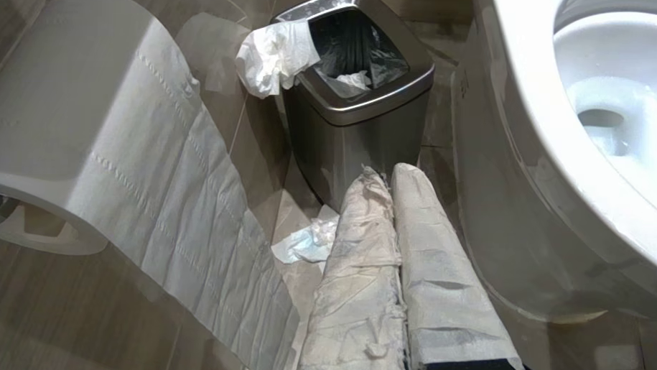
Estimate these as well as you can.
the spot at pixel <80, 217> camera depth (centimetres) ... 17.1
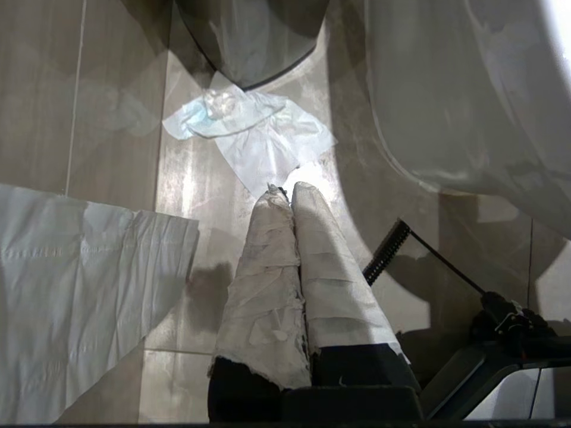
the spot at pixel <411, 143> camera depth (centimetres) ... 61.0
